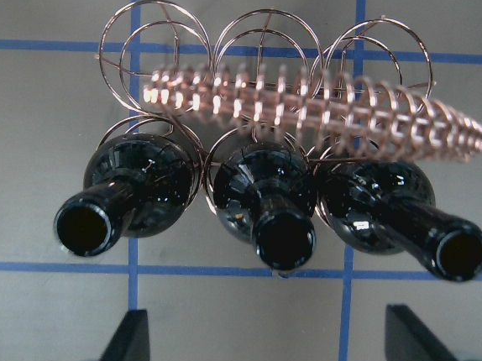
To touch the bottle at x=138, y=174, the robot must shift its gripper 69 mm to the left, 51 mm up and 74 mm forward.
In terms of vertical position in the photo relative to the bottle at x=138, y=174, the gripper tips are further down.
